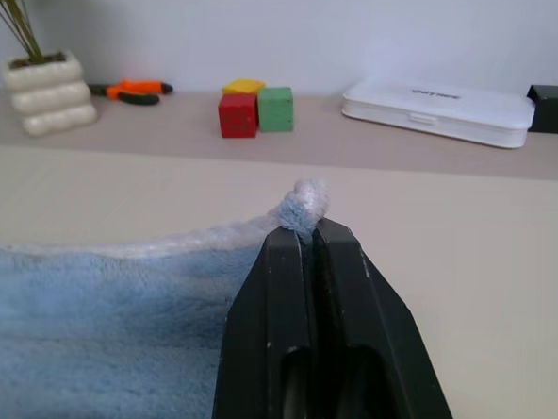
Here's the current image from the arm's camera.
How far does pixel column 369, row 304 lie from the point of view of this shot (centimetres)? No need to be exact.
6 cm.

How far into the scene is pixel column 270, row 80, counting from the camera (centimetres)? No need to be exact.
52 cm.

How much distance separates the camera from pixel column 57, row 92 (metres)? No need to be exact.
0.44 m.

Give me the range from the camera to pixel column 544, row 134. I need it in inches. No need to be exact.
16 in.

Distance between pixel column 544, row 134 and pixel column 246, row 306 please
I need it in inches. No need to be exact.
18 in.

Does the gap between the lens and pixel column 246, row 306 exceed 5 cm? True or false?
True.

